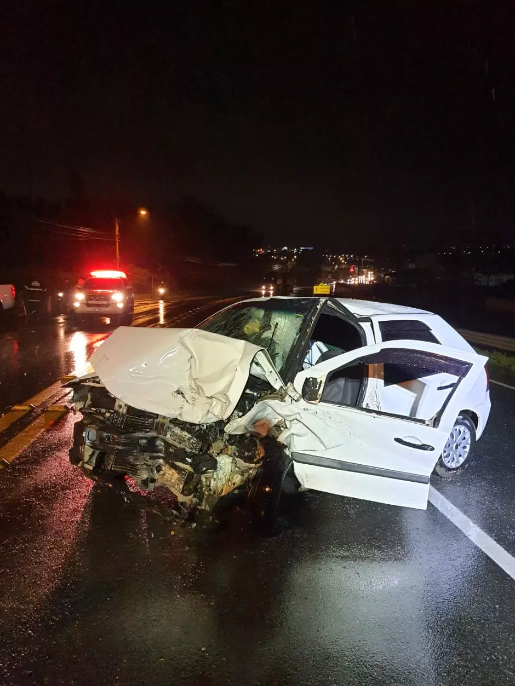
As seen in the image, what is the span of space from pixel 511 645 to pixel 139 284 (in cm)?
4504

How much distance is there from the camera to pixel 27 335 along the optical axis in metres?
14.7

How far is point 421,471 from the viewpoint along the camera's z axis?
13.3 feet

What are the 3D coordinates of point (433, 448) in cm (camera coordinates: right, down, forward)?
(141, 85, 411)

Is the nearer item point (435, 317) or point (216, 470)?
point (216, 470)

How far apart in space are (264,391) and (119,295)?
15030mm

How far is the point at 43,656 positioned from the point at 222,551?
1.36 m

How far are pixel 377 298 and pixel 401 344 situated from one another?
32.5 m

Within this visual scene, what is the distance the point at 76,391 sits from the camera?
446cm

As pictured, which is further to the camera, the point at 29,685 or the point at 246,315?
the point at 246,315

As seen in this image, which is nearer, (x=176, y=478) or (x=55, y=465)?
(x=176, y=478)

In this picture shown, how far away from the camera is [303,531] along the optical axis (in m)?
4.08

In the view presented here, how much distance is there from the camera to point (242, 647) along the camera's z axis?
2.82m

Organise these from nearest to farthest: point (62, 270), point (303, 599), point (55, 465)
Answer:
1. point (303, 599)
2. point (55, 465)
3. point (62, 270)

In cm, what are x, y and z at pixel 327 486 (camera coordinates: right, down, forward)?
(54, 111, 396)

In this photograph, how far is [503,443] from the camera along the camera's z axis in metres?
6.47

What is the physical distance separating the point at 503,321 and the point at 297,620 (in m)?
30.9

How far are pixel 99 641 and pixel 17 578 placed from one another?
0.86 meters

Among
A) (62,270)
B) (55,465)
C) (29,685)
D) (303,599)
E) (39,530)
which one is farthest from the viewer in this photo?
(62,270)

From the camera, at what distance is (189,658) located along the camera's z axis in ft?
8.89

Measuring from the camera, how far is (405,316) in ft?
17.6

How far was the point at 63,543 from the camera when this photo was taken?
12.3 ft

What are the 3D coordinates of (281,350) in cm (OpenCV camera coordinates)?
(23, 7, 482)
